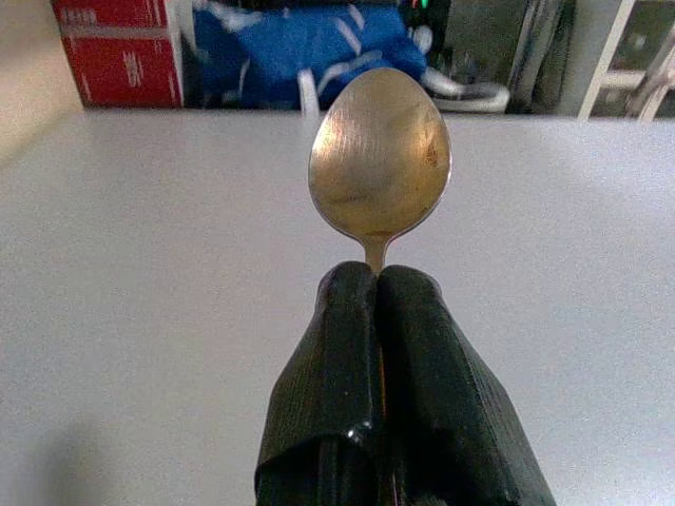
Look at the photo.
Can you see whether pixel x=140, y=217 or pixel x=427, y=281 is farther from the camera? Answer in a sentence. From the camera's viewpoint, the farther of pixel x=140, y=217 and pixel x=427, y=281 is pixel x=140, y=217.
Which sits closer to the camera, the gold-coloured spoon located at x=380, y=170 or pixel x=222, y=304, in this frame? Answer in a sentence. Of the gold-coloured spoon located at x=380, y=170 and pixel x=222, y=304, the shallower in depth is the gold-coloured spoon located at x=380, y=170.
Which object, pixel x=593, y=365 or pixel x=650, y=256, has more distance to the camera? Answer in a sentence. In terms of distance to the camera, between pixel x=593, y=365 and pixel x=650, y=256 the larger belongs to pixel x=650, y=256.
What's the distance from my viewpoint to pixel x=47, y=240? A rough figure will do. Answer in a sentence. Pixel x=47, y=240 lies at roughly 36 cm from the camera.
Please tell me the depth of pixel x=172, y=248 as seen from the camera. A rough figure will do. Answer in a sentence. The distance between the camera and pixel x=172, y=248 comes out to 36 cm.
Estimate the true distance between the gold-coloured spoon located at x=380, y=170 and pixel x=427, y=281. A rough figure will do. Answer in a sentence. Pixel x=427, y=281 lies at a distance from the gold-coloured spoon located at x=380, y=170 of about 5 cm.
